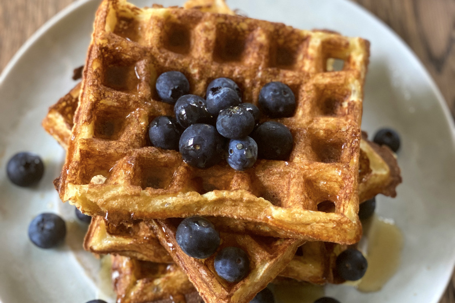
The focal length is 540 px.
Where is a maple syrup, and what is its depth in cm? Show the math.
Pixel: (380, 253)
Opposite edges: (374, 291), (385, 219)
Size in pixels = sqrt((385 - 374)^2 + (291 - 219)^2) = 73 px
Physical size ≈ 3.6 cm
Distance = focal length * physical size / size in pixels = 540 * 3.6 / 73 = 26.6 cm
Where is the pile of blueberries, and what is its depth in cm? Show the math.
Pixel: (222, 122)
Opposite edges: (156, 117), (290, 132)
Size in pixels = sqrt((290 - 156)^2 + (132 - 117)^2) = 135 px
Physical size ≈ 5.0 cm
Distance = focal length * physical size / size in pixels = 540 * 5.0 / 135 = 20.0 cm
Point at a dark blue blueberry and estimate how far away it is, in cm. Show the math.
Pixel: (201, 146)
Opposite edges: (181, 134), (222, 157)
Size in pixels = sqrt((222 - 181)^2 + (157 - 134)^2) = 47 px
Physical size ≈ 1.7 cm
Distance = focal length * physical size / size in pixels = 540 * 1.7 / 47 = 19.5 cm
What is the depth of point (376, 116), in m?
0.30
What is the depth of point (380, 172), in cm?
24.8
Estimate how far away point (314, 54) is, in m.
0.24
